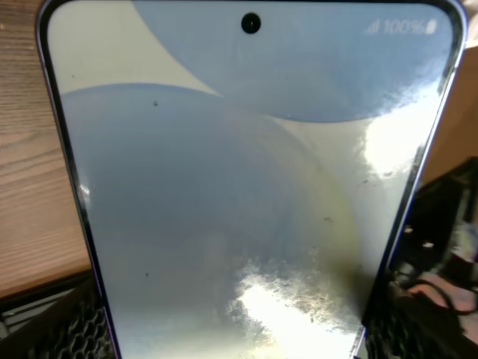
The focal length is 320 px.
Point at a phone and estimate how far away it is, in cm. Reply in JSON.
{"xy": [247, 110], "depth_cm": 6.4}
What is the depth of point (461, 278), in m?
0.328
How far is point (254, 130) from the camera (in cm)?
6.5
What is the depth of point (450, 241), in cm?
29.7
